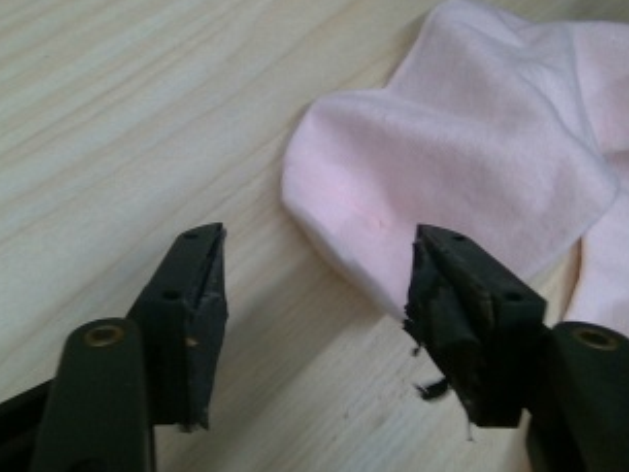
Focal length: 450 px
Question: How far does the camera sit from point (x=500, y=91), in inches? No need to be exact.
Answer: 5 inches

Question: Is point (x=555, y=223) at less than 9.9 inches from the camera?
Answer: yes

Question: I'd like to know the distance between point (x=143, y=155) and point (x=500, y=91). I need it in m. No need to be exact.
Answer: 0.10 meters

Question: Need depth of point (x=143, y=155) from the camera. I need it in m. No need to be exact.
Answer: 0.13 meters

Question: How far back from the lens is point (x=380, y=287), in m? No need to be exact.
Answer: 0.13 meters

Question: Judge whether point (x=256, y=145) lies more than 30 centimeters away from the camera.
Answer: no

